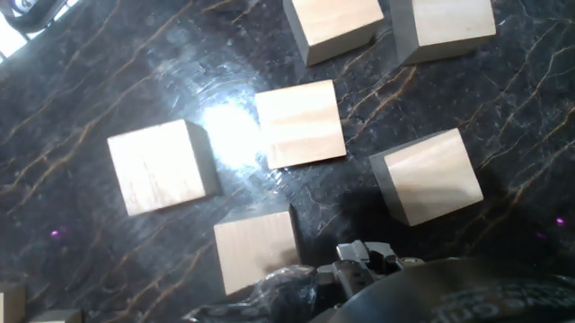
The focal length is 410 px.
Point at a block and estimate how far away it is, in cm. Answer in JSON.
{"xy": [426, 178], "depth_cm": 30.9}
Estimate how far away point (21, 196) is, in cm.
35.4
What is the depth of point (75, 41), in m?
0.358
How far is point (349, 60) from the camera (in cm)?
36.5
